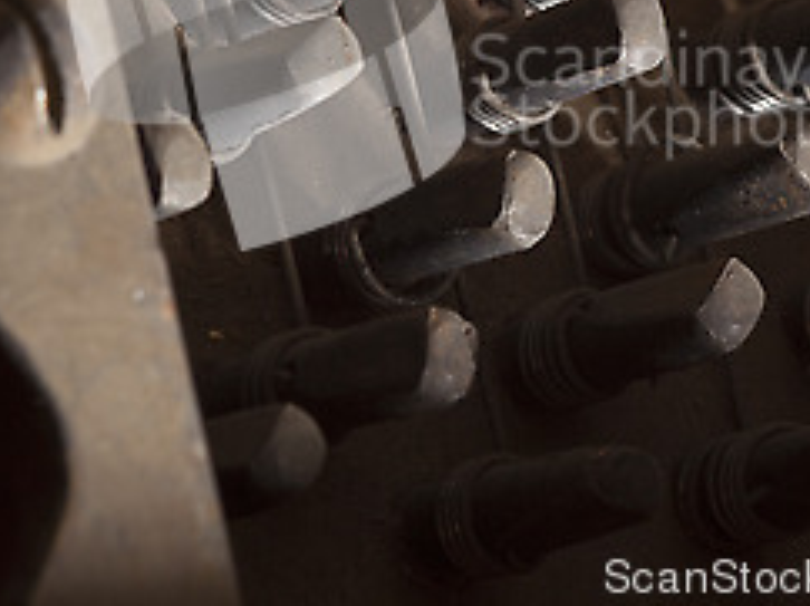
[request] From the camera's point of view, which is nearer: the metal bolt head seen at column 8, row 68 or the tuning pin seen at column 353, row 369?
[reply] the metal bolt head
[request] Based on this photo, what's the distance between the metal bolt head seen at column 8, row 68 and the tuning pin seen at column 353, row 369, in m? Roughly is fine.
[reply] 0.06 m
